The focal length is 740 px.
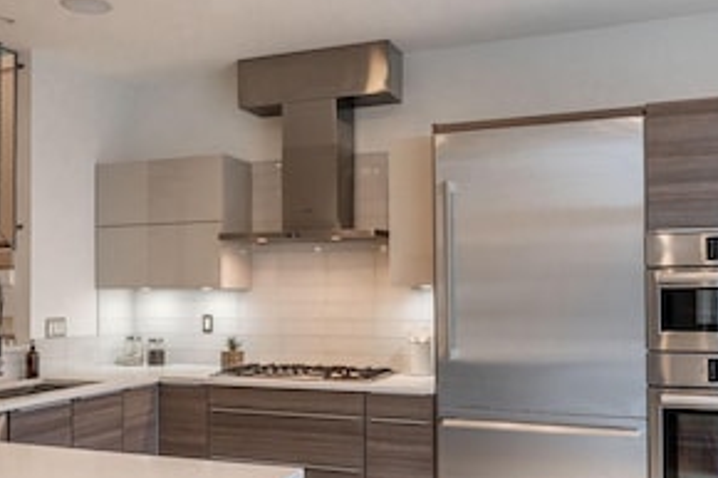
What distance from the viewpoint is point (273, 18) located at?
149 inches

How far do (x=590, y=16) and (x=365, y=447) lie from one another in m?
2.44

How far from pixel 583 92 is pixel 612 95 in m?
0.15

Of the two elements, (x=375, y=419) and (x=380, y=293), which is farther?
(x=380, y=293)

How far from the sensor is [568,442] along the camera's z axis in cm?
334

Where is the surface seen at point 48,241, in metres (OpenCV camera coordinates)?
(-1.79, 0.02, 4.16)

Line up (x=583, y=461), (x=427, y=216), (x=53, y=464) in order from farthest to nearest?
(x=427, y=216) → (x=583, y=461) → (x=53, y=464)

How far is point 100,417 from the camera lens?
3.65 meters

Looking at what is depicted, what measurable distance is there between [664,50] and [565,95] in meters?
0.51

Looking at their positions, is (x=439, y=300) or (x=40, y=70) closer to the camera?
(x=439, y=300)

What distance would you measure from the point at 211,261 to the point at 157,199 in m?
0.53

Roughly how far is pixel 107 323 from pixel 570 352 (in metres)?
2.81

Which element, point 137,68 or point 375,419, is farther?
point 137,68

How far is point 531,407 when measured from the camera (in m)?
3.41

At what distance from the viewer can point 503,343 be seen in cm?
347

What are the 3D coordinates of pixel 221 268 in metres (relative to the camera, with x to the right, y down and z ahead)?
(-0.81, 0.18, 4.31)

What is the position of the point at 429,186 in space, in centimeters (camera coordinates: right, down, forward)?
(36, -26, 394)

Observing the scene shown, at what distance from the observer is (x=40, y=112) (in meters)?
4.21

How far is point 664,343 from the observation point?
10.7ft

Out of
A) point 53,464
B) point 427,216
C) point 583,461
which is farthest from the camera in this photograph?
point 427,216

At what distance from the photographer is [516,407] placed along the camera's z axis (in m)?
3.43

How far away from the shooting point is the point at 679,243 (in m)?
3.29

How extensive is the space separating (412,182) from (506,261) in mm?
744
